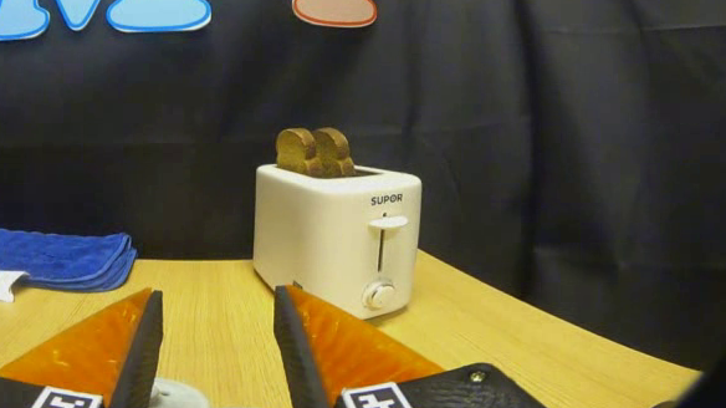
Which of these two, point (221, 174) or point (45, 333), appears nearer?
point (45, 333)

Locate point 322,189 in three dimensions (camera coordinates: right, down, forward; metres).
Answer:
(-0.035, -0.014, 0.344)

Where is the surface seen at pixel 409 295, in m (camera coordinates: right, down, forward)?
(0.055, 0.108, 0.411)

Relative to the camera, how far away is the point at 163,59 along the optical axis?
444mm

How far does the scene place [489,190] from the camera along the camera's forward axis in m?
0.631

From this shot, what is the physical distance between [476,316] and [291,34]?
19.15 inches

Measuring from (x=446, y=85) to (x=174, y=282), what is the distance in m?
0.524

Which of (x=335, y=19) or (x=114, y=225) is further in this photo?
(x=335, y=19)

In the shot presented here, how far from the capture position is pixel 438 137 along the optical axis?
0.639 m

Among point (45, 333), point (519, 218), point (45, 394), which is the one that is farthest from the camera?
point (519, 218)

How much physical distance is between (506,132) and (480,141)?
0.048 metres

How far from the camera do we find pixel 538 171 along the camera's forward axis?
60.0 cm

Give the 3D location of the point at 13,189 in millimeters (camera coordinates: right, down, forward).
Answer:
(-486, 3, 403)

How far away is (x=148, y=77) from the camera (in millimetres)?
442

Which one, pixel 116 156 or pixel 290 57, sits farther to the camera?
pixel 290 57

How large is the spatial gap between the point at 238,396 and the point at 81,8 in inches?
21.83

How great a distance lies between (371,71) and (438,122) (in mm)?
144

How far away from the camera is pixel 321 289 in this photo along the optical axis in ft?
1.175

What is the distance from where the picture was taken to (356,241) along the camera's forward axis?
1.148ft

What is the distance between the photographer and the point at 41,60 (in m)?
0.363

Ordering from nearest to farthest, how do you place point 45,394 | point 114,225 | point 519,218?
point 45,394 < point 114,225 < point 519,218

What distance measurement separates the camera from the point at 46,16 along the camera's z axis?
1.134 feet

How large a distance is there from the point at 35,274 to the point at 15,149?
0.216 m
